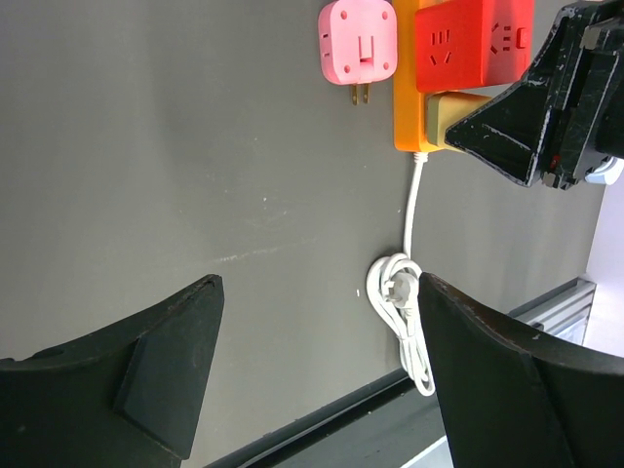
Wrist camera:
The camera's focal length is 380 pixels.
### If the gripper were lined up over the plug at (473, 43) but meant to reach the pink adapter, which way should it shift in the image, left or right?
left

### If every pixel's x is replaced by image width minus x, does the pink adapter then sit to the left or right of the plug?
right

